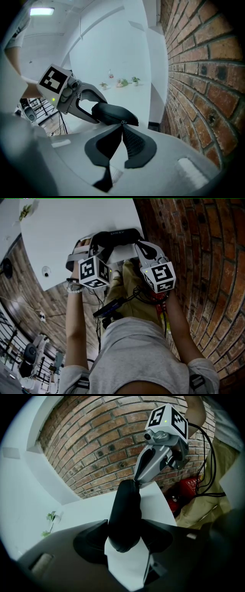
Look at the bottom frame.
<question>What's the camera depth reading for the spot at (x=113, y=519)?</question>
<answer>103 mm</answer>
<question>Which is the more distant of the spot at (x=146, y=473) and the spot at (x=89, y=518)?</question>
<answer>the spot at (x=89, y=518)</answer>
<question>Q: distance between the spot at (x=113, y=519) and the spot at (x=101, y=488)?</question>
<answer>419 mm</answer>
